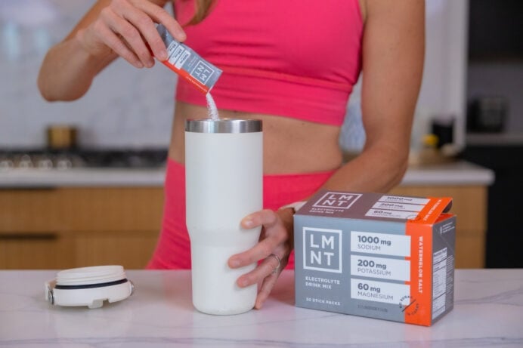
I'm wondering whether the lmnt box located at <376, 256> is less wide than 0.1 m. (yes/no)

No

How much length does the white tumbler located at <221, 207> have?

0.2 m

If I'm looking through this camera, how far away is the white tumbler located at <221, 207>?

1.2 m

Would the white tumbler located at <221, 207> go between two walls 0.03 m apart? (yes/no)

No

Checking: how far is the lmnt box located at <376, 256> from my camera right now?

1.2 m

